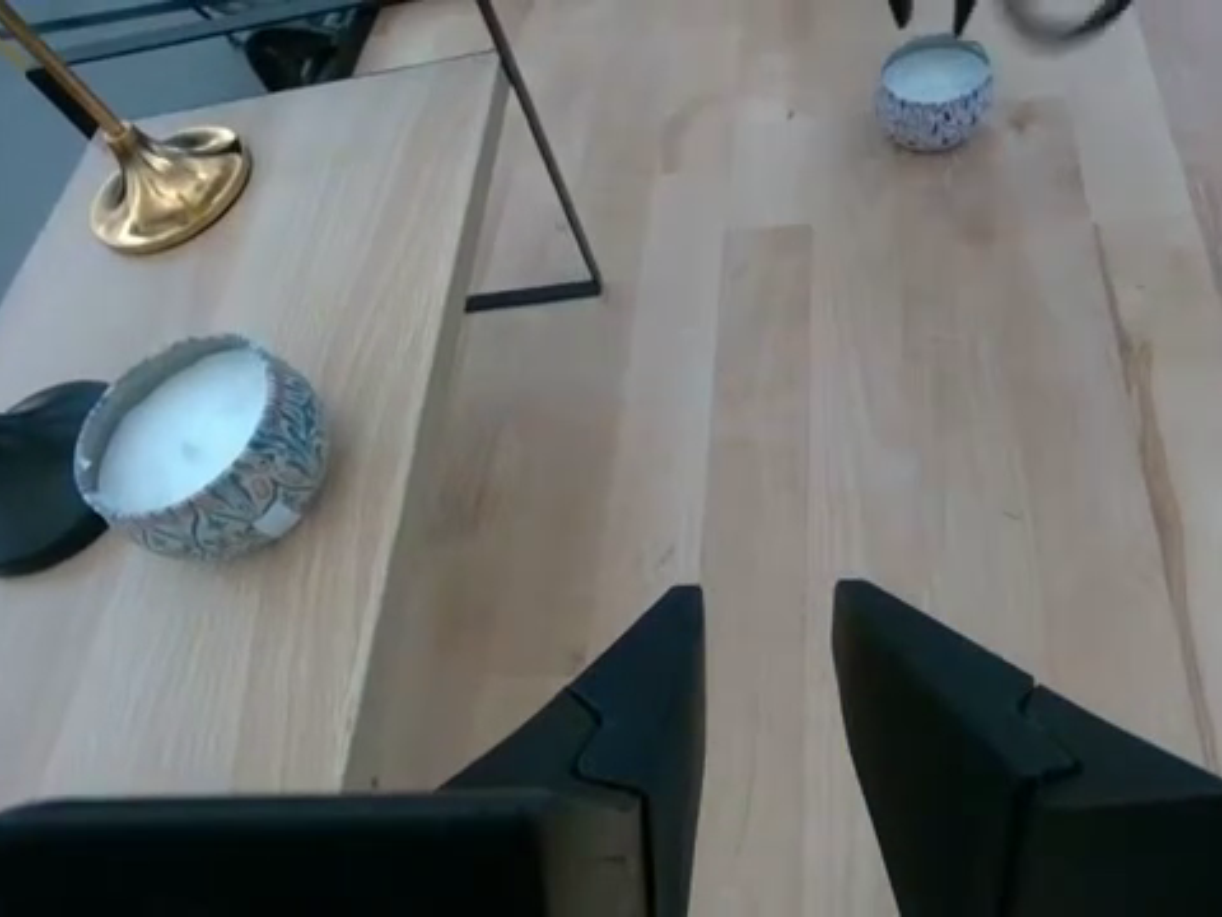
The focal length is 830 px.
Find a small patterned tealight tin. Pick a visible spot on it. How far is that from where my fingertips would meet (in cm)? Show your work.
Where the fingertips would meet: at (760, 611), depth: about 11.0 cm
Small patterned tealight tin: at (199, 467), depth: about 20.9 cm
Forward = object depth - fingertip depth = 20.9 - 11.0 = 9.9 cm
Right of the fingertips: about -13.4 cm
Down from the fingertips: about -1.9 cm
Straight-line distance = sqrt(forward^2 + right^2 + down^2) = sqrt(9.9^2 + (-13.4)^2 + (-1.9)^2) = 16.8 cm
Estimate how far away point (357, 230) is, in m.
0.29
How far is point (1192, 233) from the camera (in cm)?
39.5
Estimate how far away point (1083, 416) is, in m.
0.36
